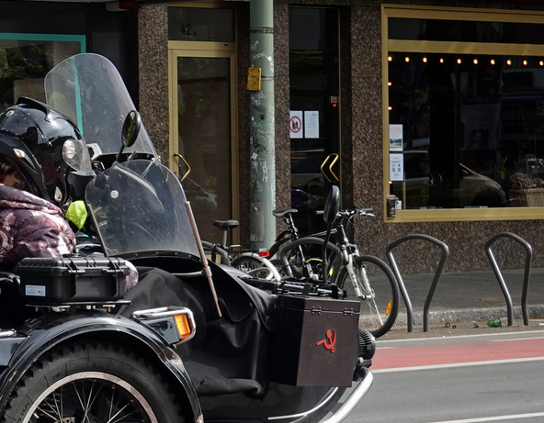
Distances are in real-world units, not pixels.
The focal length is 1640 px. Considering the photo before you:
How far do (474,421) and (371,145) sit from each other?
35.2 ft

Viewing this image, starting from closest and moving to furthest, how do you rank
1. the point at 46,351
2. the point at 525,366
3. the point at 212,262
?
the point at 46,351 → the point at 212,262 → the point at 525,366

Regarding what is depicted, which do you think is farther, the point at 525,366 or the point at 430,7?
the point at 430,7

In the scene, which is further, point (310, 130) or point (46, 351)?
point (310, 130)

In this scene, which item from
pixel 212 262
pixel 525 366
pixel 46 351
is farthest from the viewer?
pixel 525 366

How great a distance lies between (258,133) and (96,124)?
29.1 ft

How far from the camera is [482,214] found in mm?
20903

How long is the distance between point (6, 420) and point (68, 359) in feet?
1.00

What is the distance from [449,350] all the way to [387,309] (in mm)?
1267

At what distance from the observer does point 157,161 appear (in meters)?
6.37

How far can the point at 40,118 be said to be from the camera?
6.16 meters

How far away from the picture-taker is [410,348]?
13823mm

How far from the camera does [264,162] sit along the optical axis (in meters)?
15.5

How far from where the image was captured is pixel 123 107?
261 inches

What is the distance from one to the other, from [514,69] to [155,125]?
5.31 metres

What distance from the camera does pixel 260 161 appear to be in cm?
1547

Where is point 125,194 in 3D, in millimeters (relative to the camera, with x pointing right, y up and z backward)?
(-562, 63, -6260)

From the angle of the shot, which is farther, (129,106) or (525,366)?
(525,366)

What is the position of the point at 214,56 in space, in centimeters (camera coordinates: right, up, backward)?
(-68, 184, -1935)

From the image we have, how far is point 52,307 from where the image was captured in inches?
223

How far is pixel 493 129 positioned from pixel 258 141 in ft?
21.1

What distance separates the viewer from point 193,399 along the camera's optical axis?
5.86m

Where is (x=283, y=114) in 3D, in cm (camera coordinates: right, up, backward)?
(14, 116, -1945)
